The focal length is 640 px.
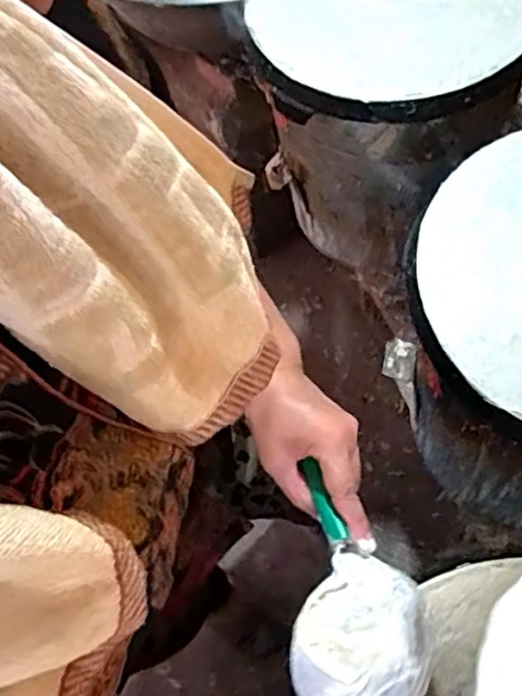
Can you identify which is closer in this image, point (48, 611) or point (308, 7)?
point (48, 611)

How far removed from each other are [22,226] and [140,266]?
7.2cm

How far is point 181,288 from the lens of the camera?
279 mm

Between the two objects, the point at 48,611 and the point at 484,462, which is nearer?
the point at 48,611

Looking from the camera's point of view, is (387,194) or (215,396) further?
(387,194)

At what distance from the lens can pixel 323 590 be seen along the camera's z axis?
407 millimetres

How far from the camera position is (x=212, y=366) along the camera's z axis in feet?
0.997

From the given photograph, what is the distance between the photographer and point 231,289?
0.295 metres

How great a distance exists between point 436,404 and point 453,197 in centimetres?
23.7

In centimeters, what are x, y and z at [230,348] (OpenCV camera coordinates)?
(-1.3, 0.0, 30.8)

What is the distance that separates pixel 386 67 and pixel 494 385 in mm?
414

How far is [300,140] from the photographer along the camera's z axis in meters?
0.924

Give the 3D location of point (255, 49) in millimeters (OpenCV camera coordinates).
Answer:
(-1, -380, 832)

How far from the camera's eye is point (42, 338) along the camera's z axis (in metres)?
0.223

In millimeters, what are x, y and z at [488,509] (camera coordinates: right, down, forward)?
(315, 222, 837)

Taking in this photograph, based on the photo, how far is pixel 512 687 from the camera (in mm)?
451

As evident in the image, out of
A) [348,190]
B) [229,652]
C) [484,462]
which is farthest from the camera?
[229,652]

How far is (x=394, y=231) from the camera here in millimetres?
978

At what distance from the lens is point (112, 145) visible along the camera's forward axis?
229 millimetres

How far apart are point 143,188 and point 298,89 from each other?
61.0 centimetres

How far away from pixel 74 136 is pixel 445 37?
69.6cm

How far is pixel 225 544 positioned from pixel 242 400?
313mm

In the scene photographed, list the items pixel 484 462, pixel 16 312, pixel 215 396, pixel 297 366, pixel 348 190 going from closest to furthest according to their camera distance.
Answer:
1. pixel 16 312
2. pixel 215 396
3. pixel 297 366
4. pixel 484 462
5. pixel 348 190
